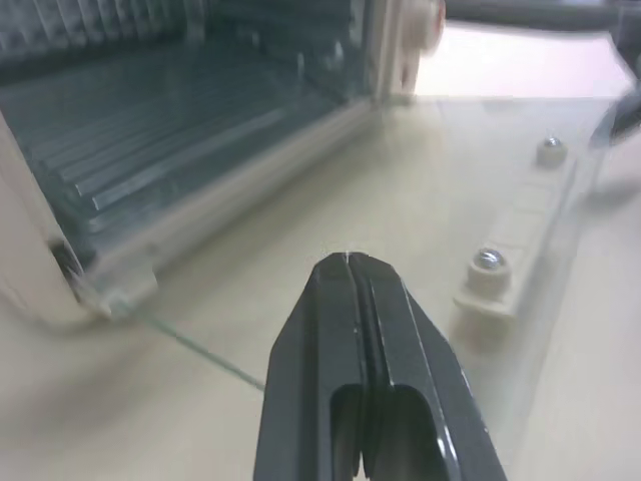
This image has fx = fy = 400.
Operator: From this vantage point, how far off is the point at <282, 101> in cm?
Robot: 29.9 cm
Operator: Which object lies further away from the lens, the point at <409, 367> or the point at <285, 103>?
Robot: The point at <285, 103>
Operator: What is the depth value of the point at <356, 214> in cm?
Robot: 24.4 cm
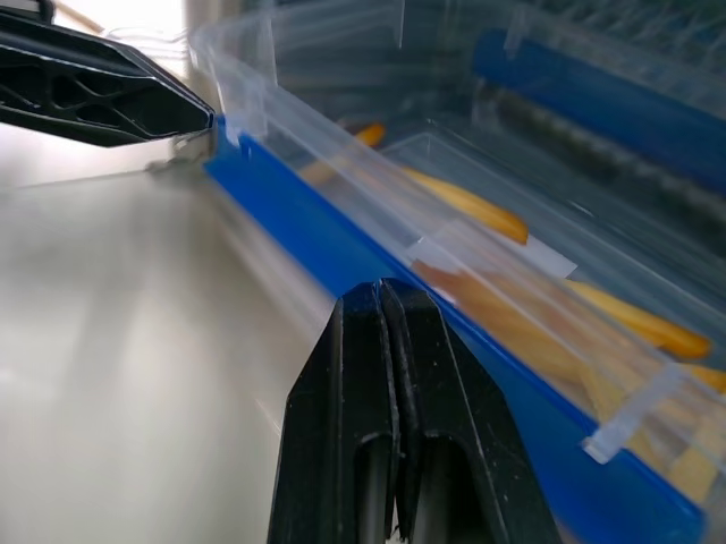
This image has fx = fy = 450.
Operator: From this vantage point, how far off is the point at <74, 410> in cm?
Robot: 14.7 cm
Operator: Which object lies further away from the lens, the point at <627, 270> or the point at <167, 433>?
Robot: The point at <627, 270>
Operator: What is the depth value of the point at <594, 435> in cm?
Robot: 8.2 cm
